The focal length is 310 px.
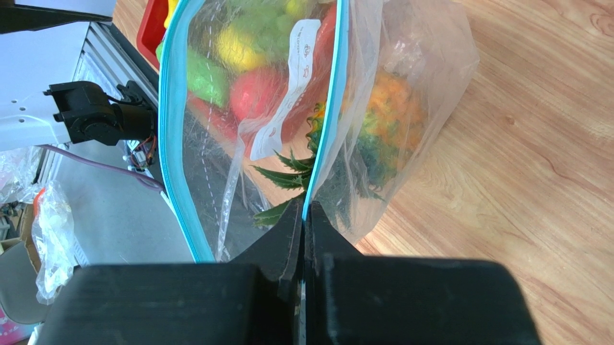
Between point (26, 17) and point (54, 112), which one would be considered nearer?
point (26, 17)

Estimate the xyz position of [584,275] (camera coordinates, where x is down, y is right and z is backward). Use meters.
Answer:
(0.091, 0.245, -0.267)

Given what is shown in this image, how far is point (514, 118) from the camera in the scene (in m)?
0.286

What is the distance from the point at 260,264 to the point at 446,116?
0.966ft

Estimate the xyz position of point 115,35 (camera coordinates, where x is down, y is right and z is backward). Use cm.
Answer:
(-28.6, -39.4, -64.3)

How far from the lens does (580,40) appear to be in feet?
0.849

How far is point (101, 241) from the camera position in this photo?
0.704 m

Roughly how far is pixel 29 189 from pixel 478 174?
105.4cm

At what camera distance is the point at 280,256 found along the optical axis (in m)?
0.082

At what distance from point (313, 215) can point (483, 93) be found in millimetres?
264

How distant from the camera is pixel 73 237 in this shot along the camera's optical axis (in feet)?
2.492

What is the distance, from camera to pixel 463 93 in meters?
0.306

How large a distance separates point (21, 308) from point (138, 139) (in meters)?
1.122

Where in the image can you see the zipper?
(328, 108)

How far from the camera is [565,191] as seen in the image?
0.886ft

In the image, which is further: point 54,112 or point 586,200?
point 54,112

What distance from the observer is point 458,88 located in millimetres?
298

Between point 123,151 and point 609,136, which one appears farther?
point 123,151
